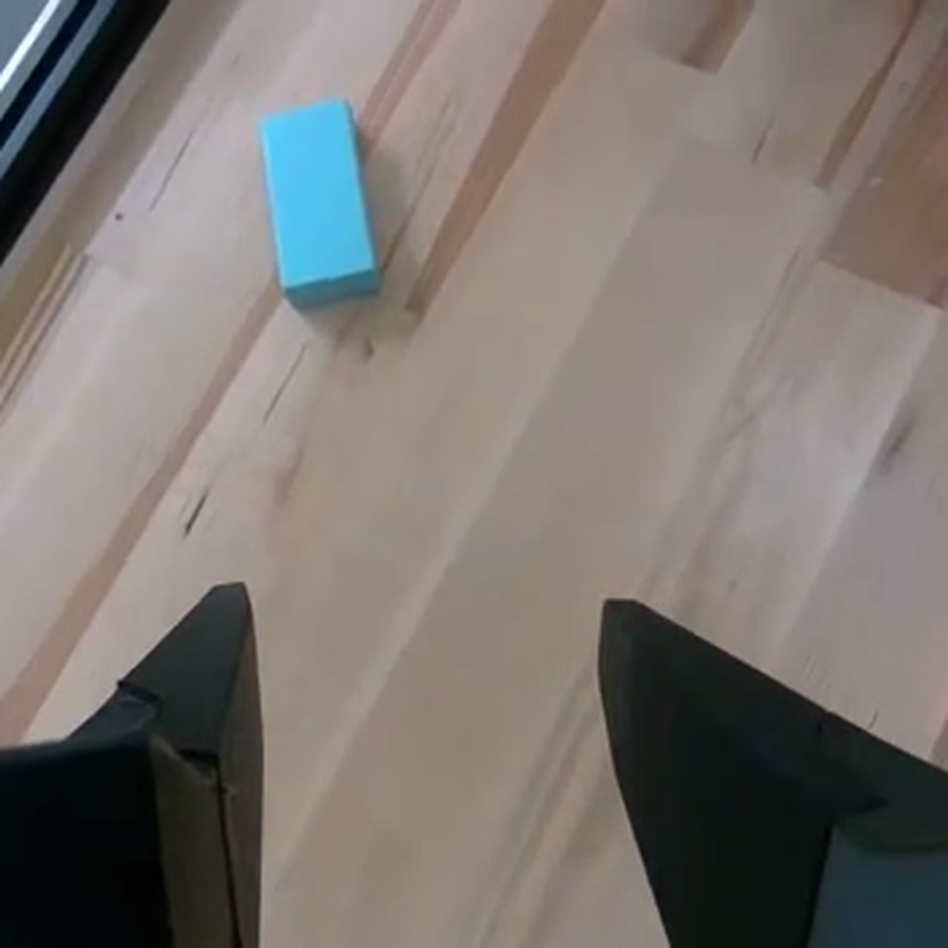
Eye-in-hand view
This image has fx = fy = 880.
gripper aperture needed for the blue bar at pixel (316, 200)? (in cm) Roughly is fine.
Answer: Approximately 3cm
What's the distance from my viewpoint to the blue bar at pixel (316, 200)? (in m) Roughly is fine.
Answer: Approximately 0.26m
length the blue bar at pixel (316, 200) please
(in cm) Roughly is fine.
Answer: Approximately 6cm
